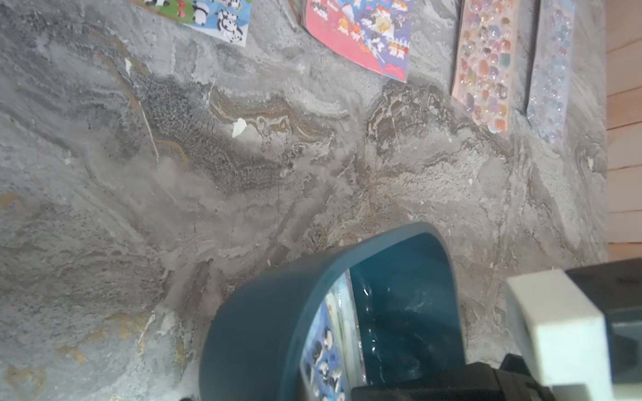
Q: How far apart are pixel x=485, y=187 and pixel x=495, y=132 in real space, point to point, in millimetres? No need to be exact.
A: 56 mm
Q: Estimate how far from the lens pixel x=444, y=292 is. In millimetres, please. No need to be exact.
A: 204 mm
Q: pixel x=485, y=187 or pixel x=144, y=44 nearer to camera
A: pixel x=144, y=44
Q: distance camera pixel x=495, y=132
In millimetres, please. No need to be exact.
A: 344 mm
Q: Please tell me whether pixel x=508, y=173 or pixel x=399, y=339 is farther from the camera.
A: pixel x=508, y=173
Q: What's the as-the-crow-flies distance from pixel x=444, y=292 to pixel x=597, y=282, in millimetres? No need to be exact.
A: 87 mm
